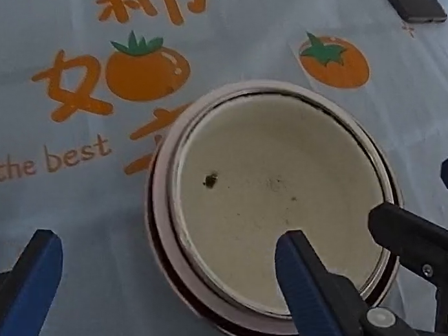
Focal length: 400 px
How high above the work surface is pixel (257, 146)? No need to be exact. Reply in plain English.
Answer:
It's 37 mm up.
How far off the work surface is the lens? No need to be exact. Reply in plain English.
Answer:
The camera is at 218 mm.
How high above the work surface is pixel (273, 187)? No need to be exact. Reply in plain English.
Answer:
Its height is 19 mm.
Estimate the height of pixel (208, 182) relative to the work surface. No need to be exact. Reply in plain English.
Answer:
It's 23 mm up.
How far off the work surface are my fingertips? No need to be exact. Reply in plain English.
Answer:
I'd estimate 87 mm.
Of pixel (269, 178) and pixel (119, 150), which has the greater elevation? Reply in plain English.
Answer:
Pixel (269, 178) is higher.
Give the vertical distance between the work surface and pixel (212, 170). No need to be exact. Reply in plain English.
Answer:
It's 27 mm up.
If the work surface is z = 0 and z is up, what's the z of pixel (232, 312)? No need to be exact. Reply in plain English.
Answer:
Its height is 66 mm.
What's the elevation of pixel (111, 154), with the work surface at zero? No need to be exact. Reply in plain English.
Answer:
Its height is 0 mm.
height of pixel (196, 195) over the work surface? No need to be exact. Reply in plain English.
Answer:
Its height is 25 mm.
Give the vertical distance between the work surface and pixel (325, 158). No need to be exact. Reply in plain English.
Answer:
It's 45 mm up.
